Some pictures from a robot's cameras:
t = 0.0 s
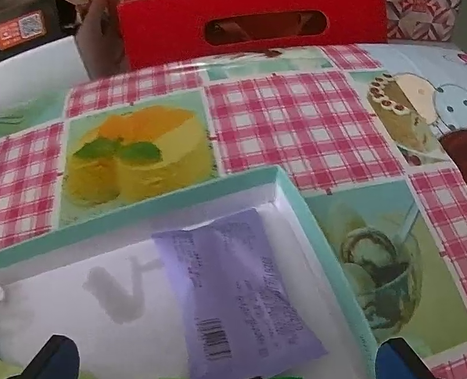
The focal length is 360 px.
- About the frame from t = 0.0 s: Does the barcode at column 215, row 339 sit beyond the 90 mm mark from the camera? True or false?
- True.
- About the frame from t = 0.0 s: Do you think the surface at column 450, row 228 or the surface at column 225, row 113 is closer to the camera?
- The surface at column 450, row 228.
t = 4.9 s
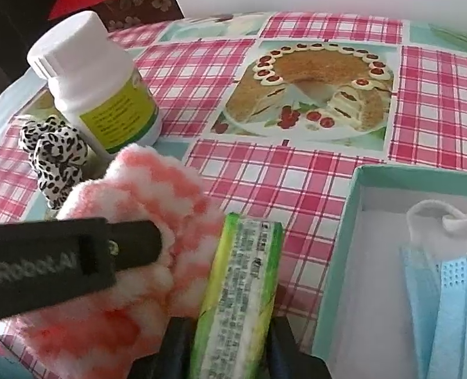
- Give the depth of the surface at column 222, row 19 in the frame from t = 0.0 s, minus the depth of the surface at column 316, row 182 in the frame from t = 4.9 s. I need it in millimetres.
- 189 mm.
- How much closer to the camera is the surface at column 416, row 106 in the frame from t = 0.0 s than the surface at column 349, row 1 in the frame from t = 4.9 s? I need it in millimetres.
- 49 mm.
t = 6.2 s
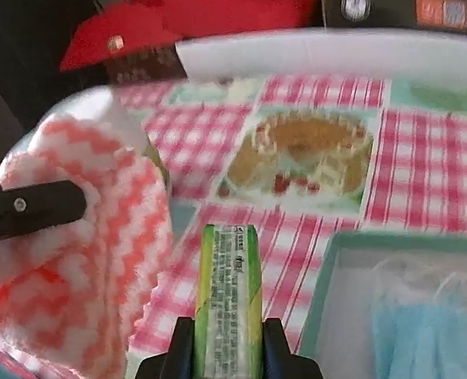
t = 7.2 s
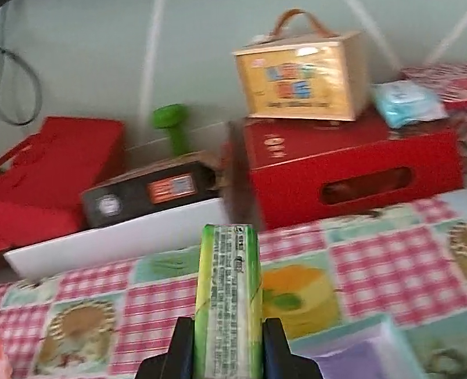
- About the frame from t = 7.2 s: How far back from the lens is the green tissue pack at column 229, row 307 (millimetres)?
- 104 mm.
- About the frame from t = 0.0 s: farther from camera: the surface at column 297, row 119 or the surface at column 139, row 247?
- The surface at column 297, row 119.
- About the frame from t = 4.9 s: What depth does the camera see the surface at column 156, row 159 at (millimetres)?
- 157 mm.
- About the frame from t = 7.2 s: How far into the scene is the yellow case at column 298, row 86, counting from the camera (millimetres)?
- 559 mm.
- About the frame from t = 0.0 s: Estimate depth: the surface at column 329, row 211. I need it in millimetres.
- 212 mm.
